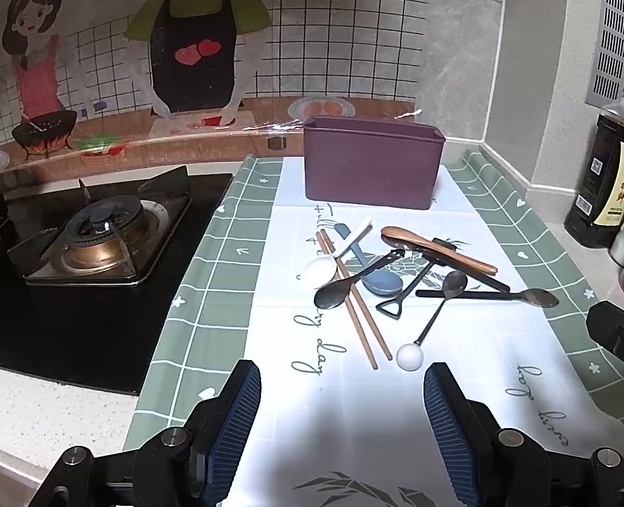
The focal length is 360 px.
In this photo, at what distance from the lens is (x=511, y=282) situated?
355mm

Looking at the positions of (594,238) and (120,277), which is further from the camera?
(594,238)

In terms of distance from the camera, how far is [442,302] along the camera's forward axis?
1.083 ft

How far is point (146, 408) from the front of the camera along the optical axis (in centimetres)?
23.1

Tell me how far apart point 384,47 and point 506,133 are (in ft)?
0.851

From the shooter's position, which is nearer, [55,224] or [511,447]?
[511,447]

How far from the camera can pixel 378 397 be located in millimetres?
249

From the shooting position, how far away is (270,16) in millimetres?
500

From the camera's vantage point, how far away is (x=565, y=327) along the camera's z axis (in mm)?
292

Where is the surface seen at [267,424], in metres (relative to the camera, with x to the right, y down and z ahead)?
(-0.034, 0.122, 0.231)

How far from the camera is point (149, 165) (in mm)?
642

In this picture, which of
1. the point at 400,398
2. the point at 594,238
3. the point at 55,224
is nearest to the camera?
the point at 400,398

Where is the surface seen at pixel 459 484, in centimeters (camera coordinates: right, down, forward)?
(3.6, 5.7, 6.8)

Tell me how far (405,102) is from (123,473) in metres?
0.651

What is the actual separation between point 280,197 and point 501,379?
379 mm

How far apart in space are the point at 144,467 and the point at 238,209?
1.430ft

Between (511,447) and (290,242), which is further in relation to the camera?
(290,242)

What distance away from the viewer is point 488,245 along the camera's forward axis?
419 millimetres

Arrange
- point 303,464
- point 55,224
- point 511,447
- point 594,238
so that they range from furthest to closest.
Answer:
point 55,224 > point 594,238 > point 303,464 > point 511,447

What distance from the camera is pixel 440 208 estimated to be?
49.4 cm

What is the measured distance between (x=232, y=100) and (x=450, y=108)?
0.398 metres

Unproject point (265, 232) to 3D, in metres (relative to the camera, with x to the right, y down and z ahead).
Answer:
(-0.057, -0.026, 0.437)

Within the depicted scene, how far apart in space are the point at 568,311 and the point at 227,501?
0.370 metres
